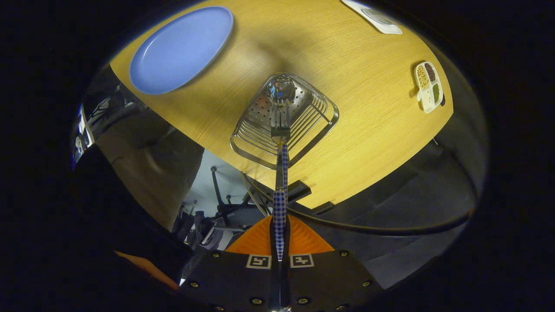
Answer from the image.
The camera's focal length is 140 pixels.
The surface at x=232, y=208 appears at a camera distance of 0.83 m.
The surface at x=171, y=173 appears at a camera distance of 0.30 m.
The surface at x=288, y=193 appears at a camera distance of 0.34 m.
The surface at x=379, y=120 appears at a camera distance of 0.22 m.
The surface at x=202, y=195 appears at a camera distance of 1.28 m.
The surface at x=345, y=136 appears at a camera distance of 0.24 m.
